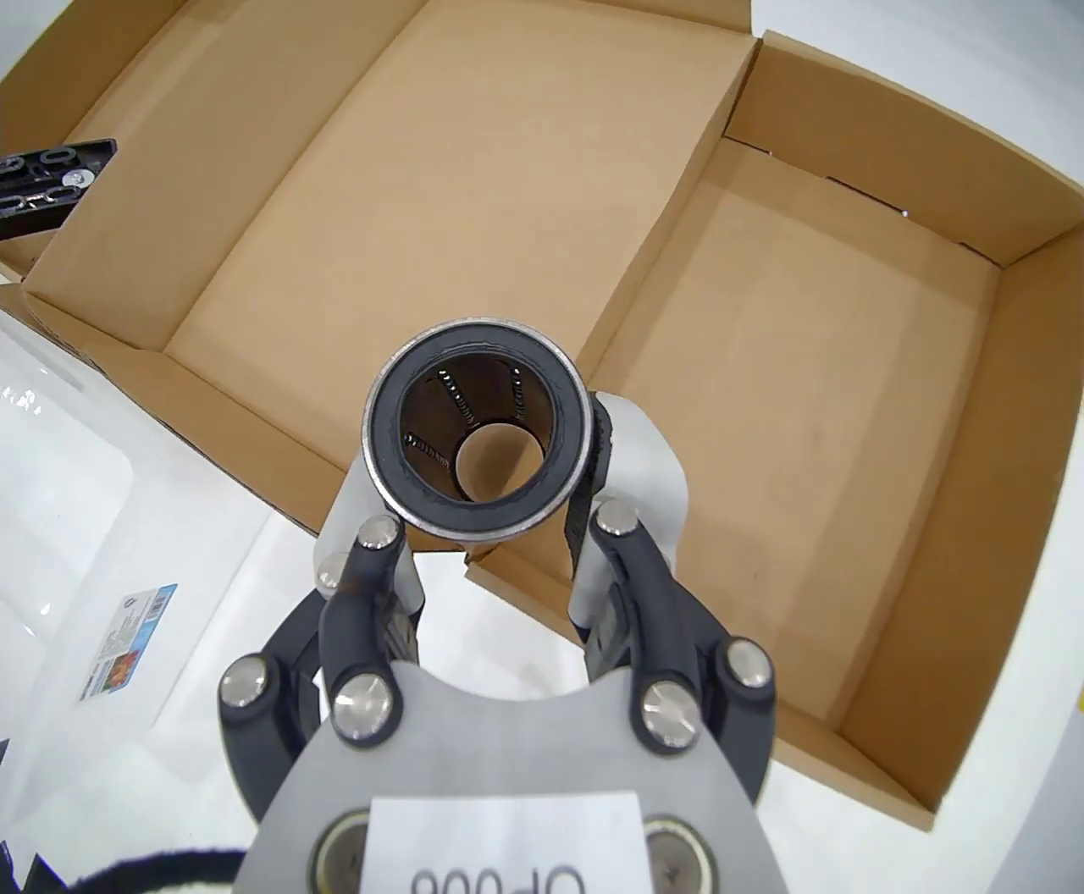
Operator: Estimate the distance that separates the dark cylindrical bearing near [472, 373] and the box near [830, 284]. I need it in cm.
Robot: 24.7
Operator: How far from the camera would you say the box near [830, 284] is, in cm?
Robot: 23.4
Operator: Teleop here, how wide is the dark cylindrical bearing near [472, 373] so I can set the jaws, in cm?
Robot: 5.0
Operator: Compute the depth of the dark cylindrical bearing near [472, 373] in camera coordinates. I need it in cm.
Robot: 10.5
